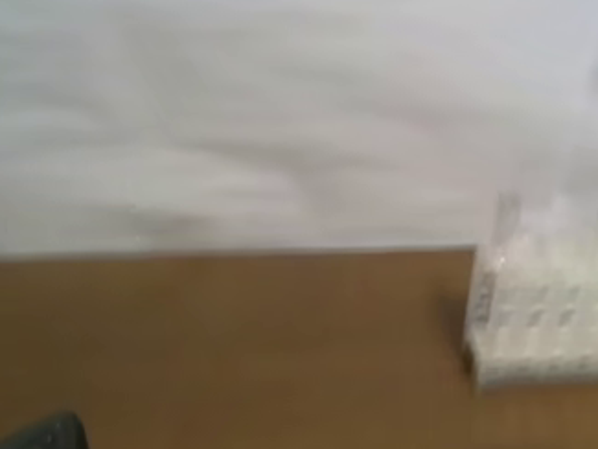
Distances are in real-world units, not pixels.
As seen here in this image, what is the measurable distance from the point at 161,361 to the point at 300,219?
0.184 m

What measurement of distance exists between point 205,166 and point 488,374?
0.296 m

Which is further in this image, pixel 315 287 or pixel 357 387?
pixel 315 287

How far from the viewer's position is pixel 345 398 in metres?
0.408

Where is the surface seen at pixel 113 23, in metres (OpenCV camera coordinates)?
(-0.140, -0.155, 0.480)

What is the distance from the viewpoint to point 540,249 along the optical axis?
40.4 centimetres

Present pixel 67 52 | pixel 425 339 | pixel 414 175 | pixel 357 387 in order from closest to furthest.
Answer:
pixel 357 387 → pixel 425 339 → pixel 67 52 → pixel 414 175

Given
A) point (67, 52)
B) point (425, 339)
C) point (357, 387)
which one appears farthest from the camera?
point (67, 52)

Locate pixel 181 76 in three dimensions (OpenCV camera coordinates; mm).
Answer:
(-92, -120, 499)

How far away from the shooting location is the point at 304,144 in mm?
526

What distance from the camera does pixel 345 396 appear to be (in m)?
0.410

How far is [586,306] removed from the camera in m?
0.378

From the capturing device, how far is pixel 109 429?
39.6 cm

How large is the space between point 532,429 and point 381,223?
0.800 ft

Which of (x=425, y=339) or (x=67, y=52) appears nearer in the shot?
(x=425, y=339)

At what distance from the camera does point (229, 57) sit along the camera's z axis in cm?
49.1

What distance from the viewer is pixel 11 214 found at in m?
0.559

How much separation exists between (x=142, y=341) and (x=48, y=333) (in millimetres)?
74

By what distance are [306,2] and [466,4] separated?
12.8 centimetres

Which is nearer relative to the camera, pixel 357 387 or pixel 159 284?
pixel 357 387

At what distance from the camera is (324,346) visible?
45.7 cm

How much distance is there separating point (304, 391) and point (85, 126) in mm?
285

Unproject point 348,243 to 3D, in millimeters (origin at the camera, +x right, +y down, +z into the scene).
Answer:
(50, 19, 575)
